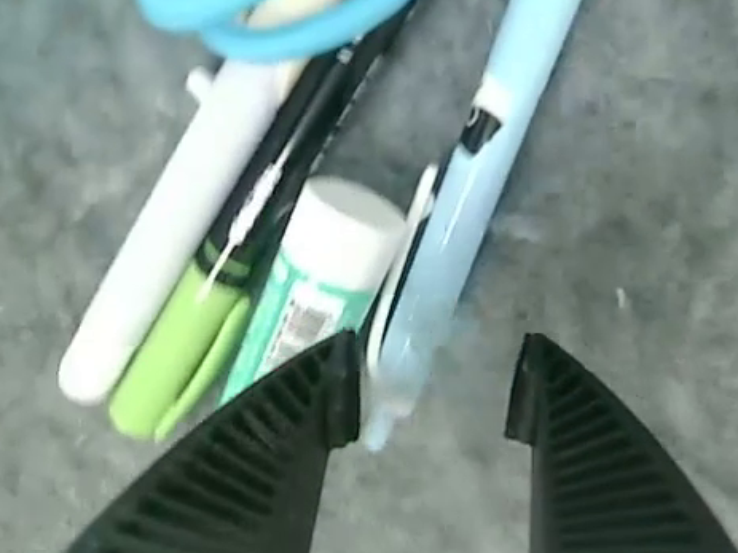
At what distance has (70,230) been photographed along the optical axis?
5.68 inches

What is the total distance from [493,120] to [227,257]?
0.054 meters

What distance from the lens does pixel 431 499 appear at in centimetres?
16.0

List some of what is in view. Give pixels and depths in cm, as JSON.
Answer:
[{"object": "black pen", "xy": [297, 166], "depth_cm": 12.9}, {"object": "white pen", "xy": [201, 203], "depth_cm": 13.3}, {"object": "green highlighter", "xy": [185, 357], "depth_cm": 14.2}, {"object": "white-and-green tube", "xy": [314, 276], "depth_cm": 12.7}, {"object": "light blue pen", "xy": [534, 70], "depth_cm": 11.9}]

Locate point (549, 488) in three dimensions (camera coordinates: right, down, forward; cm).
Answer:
(2.3, 2.7, 9.3)

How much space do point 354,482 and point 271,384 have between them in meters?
0.056

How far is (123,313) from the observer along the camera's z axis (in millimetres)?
139

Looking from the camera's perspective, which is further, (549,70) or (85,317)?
(85,317)

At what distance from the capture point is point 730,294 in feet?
0.447

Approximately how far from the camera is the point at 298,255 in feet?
0.414

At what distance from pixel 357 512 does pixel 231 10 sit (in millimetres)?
109

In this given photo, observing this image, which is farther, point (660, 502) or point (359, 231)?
point (359, 231)

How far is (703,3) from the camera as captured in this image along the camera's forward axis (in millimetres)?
118

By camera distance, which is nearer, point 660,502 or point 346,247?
point 660,502

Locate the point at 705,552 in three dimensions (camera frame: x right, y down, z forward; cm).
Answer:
(3.9, 3.2, 8.2)

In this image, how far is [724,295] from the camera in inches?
5.38

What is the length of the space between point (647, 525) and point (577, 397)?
2.7cm

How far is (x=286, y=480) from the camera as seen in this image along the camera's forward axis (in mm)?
97
